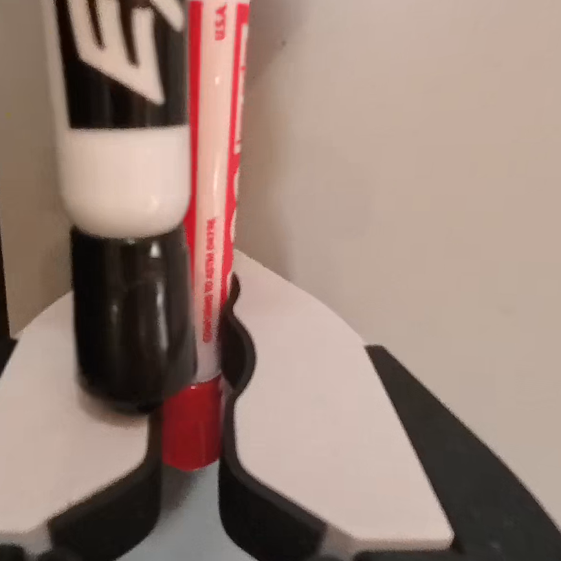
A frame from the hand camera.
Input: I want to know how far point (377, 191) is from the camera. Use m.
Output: around 0.154 m
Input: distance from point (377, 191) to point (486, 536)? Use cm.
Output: around 10.2 cm
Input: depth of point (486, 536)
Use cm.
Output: around 7.0 cm
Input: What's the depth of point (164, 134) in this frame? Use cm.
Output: around 6.0 cm
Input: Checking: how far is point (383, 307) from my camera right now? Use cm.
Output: around 15.7 cm
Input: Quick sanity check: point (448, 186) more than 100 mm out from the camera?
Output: yep
